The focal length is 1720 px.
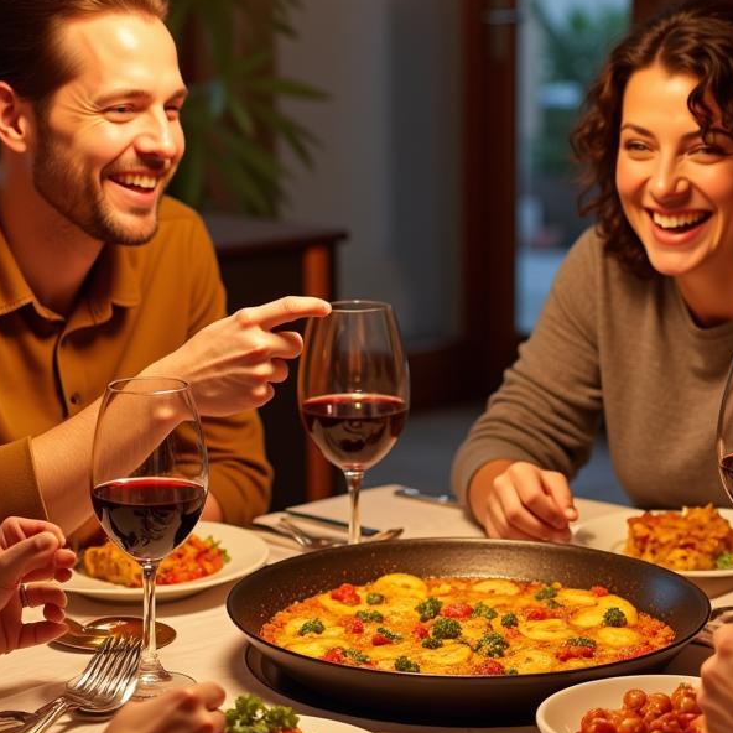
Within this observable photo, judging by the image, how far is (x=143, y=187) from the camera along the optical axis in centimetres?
246

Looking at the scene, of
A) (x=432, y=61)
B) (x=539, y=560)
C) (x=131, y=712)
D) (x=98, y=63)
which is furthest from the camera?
(x=432, y=61)

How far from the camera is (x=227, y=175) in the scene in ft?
16.5

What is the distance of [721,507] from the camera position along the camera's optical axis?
98.8 inches

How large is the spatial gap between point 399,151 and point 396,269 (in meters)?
0.46

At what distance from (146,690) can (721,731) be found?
54cm

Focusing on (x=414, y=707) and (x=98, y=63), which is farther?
(x=98, y=63)

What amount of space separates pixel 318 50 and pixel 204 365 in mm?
4465

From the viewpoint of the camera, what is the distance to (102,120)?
2430mm

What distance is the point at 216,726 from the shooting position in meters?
1.33

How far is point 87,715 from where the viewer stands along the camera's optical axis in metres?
1.58

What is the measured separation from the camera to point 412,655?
65.5 inches

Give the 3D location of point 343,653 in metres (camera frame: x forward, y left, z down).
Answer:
(1.64, 0.02, 0.27)

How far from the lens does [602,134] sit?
274 centimetres

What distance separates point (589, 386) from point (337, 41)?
3911mm

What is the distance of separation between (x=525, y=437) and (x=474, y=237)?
4464mm

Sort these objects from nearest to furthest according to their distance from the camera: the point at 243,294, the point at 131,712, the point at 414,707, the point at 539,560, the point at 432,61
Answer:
the point at 131,712, the point at 414,707, the point at 539,560, the point at 243,294, the point at 432,61

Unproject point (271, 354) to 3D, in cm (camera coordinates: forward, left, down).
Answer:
(204, 11, -1)

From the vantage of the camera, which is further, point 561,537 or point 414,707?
point 561,537

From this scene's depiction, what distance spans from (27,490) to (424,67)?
4924 millimetres

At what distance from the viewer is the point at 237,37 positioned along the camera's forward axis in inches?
235

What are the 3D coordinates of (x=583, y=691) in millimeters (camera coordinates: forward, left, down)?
(1512, -191, 286)

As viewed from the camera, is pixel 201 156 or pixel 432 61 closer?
pixel 201 156
